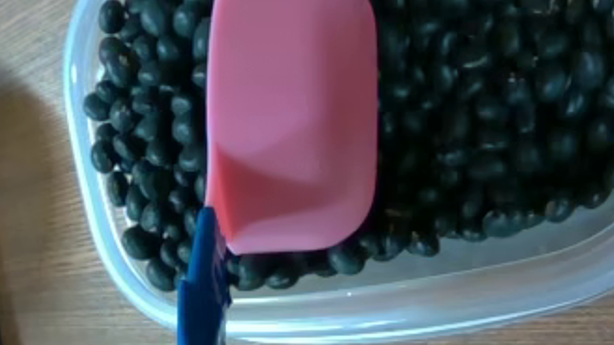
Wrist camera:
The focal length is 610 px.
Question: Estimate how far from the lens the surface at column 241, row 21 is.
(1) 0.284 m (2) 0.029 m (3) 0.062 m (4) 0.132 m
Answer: (4)

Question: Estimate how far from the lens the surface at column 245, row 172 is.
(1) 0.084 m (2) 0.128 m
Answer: (2)

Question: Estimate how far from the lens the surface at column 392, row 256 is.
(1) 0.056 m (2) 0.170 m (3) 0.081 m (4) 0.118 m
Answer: (2)

